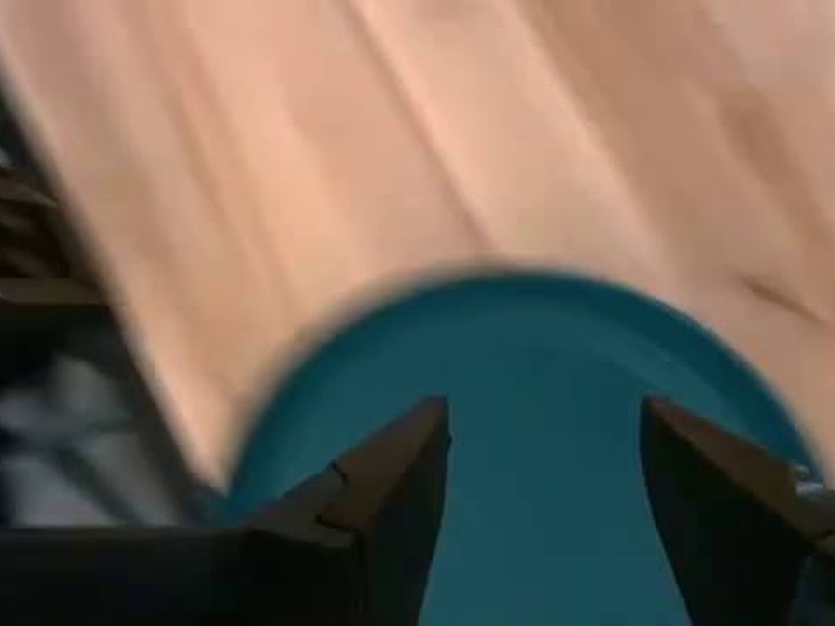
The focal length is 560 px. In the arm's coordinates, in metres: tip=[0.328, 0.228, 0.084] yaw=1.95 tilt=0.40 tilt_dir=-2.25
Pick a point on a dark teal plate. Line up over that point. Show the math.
Dark teal plate: pixel (545, 350)
Spot straight below the gripper: (575, 365)
Error right in the image ≈ -0.010 m
Error up in the image ≈ 0.005 m
Image right, in the arm's axes = (cos(yaw), sin(yaw)) = (cos(1.95), sin(1.95)) = (-0.370, 0.929)
Image up, in the arm's axes = (-sin(yaw), cos(yaw)) = (-0.929, -0.370)
Move = error right · image right + error up · image up = -0.010 · (-0.370, 0.929) + 0.005 · (-0.929, -0.370) = (-0.001, -0.011) m
New position = tip + move = (0.328, 0.228) + (-0.001, -0.011) = (0.327, 0.217) m
Length of the move = √((-0.001)² + (-0.011)²) = 0.011 m
Lined up before moving (within 0.02 m)? 0.011 < 0.02, so yes
